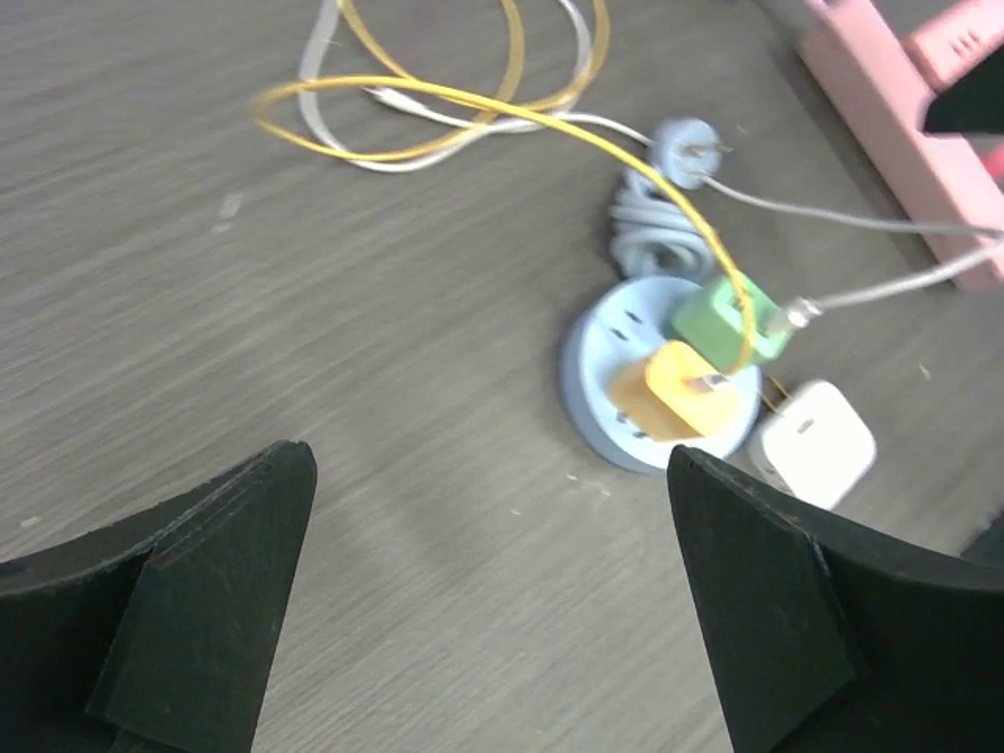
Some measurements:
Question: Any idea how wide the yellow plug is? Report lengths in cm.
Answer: 4.5cm

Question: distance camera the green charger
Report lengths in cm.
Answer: 28.1cm

